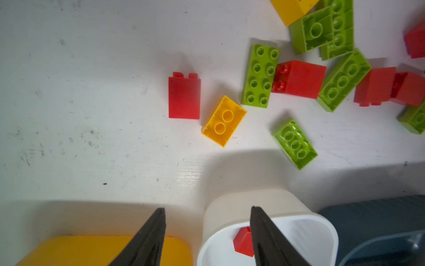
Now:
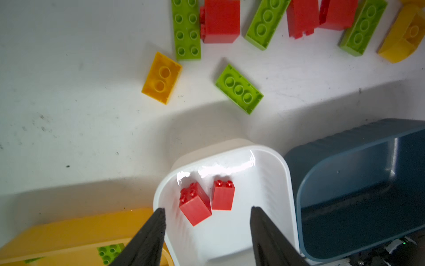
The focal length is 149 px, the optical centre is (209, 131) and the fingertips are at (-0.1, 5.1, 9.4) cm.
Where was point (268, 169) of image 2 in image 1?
[309, 231]
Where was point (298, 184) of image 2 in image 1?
[341, 257]
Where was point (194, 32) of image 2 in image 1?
[269, 83]
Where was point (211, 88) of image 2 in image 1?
[266, 135]
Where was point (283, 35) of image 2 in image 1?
[347, 99]
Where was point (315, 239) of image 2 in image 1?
out of view
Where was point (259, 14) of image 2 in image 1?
[334, 77]
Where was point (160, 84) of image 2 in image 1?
[221, 127]
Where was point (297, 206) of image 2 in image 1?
out of view
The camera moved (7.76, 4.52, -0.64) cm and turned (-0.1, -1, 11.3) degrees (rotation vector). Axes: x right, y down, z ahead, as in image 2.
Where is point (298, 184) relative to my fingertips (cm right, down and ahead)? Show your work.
Same point in image 1: (341, 257)
Lens distortion: small
With the camera's turn undone = (341, 257) rotated by (0.1, 1, -11.3) degrees = (368, 230)
Parallax in x = 368 − 298 = 70 px
Pixels from centre = 368 − 209 = 159 px
Depth = (focal length × move right − pixels from centre × move ahead) ÷ parallax = (149 × 7.76 − 159 × (-0.64)) ÷ 70 = (1156.24 − (-101.76)) ÷ 70 = 1258 ÷ 70 = 18.0 cm
Right of the camera ≈ 10.7 cm
Down from the camera ≈ 6.0 cm
Offset = (right, down, depth) − fingertips = (10.7, 6.0, 18.0) − (-0.1, 5.1, 9.4) = (10.8, 0.9, 8.6) cm
Between the fingers? no
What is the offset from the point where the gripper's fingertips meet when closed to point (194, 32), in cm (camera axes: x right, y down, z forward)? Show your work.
Same point in image 1: (269, 83)
Lens distortion: small
With the camera's turn undone = (269, 83) rotated by (0.1, 1, -11.3) degrees = (261, 71)
Parallax in x = 261 − 194 = 67 px
Pixels from centre = 261 − 209 = 52 px
Depth = (focal length × move right − pixels from centre × move ahead) ÷ parallax = (149 × 7.76 − 52 × (-0.64)) ÷ 67 = (1156.24 − (-33.28)) ÷ 67 = 1189.52 ÷ 67 = 17.8 cm
Right of the camera ≈ -1.8 cm
Down from the camera ≈ -11.0 cm
Offset = (right, down, depth) − fingertips = (-1.8, -11.0, 17.8) − (-0.1, 5.1, 9.4) = (-1.7, -16.1, 8.4) cm
Between the fingers? no
